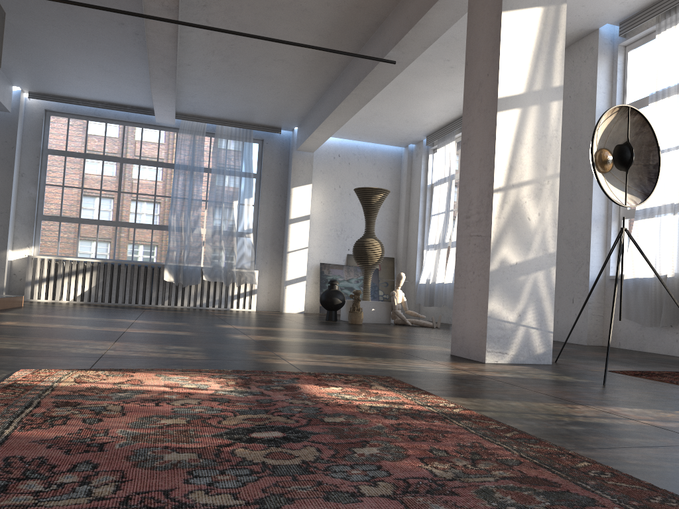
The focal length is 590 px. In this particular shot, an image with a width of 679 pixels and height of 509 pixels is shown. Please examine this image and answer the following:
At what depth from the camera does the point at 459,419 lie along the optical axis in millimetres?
2213

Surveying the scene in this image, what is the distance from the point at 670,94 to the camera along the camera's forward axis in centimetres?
654

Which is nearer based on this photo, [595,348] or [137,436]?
[137,436]

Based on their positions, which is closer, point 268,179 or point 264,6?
point 264,6

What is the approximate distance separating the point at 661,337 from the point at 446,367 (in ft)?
11.9

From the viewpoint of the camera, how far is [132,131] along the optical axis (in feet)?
39.3

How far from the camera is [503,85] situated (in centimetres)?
451

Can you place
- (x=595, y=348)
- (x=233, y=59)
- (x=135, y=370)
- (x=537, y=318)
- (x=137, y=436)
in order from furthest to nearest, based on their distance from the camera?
(x=233, y=59) > (x=595, y=348) > (x=537, y=318) > (x=135, y=370) > (x=137, y=436)

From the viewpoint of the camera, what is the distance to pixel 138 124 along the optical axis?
12020 millimetres

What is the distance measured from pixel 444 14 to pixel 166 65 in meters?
4.06

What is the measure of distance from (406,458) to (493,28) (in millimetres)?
3967

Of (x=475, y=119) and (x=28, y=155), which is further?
(x=28, y=155)

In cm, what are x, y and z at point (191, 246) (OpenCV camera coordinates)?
(-348, -43, 1186)

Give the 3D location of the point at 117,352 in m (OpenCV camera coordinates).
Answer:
(-1.56, 0.54, 3.72)

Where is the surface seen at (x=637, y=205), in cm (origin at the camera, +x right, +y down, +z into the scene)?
(195, -45, 420)

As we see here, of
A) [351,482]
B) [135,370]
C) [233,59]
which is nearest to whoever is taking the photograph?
[351,482]

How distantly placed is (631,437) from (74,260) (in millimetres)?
11297

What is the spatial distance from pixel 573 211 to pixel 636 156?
3271mm

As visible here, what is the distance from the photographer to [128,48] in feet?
29.0

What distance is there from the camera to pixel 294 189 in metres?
12.7

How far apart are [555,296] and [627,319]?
1.10 metres

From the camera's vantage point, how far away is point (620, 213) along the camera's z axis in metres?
7.27

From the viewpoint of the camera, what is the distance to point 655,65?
6743mm
